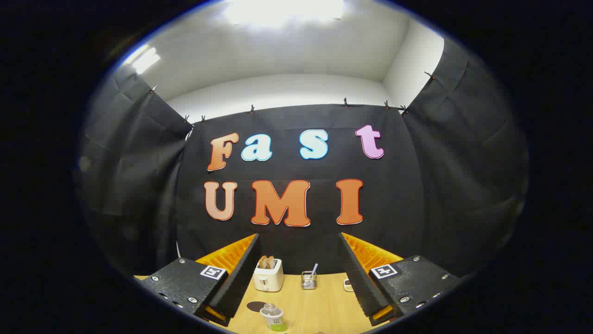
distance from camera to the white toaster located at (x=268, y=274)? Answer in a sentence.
The white toaster located at (x=268, y=274) has a depth from the camera of 0.521 metres.
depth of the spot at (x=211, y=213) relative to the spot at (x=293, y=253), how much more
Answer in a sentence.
The extra depth of the spot at (x=211, y=213) over the spot at (x=293, y=253) is 0.123 metres.
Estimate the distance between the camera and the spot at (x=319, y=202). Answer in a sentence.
The range from the camera to the spot at (x=319, y=202) is 0.801 metres.
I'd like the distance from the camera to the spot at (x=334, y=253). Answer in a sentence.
From the lens, the spot at (x=334, y=253) is about 0.710 metres away.
